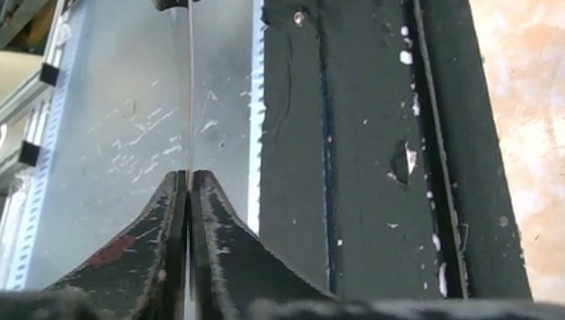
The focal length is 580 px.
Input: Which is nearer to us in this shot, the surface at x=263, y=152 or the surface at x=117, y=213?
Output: the surface at x=263, y=152
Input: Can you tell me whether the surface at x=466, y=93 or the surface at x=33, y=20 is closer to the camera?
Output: the surface at x=466, y=93
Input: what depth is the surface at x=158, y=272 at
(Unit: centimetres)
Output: 8.2 cm
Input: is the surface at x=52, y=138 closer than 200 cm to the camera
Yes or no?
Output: yes
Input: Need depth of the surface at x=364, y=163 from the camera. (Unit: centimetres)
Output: 32.9 cm
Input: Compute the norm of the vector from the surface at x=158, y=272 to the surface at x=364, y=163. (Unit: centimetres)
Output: 25.5 cm
